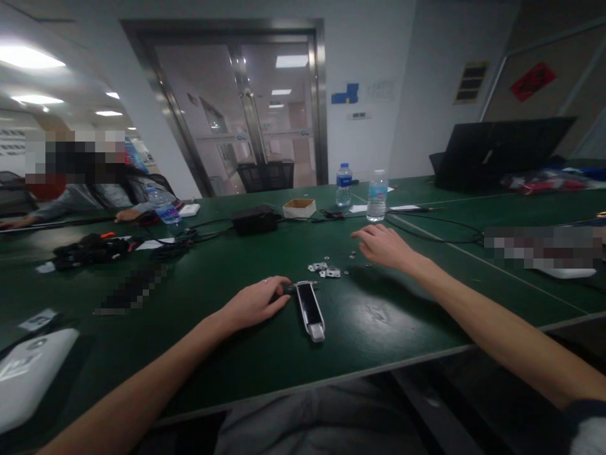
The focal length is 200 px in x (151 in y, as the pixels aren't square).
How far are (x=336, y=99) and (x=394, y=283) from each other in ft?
9.64

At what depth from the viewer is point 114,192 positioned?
1190mm

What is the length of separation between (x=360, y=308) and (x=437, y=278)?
139 mm

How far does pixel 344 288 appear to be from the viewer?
388 millimetres

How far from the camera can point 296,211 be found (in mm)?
754

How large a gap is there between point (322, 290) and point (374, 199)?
0.42 meters

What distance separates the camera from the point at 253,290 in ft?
1.10

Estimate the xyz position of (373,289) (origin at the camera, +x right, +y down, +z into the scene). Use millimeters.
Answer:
(135, 156, 380)

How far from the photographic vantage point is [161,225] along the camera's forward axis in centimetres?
90.0

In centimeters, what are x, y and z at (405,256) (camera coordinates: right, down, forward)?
(17.6, 6.6, 34.5)

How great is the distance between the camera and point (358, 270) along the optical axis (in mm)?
441

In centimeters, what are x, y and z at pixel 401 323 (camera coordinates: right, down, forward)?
(15.3, 19.8, 30.9)

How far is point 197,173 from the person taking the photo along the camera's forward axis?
8.711ft

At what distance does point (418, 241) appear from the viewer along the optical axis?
0.56 m

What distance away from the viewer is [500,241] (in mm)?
483
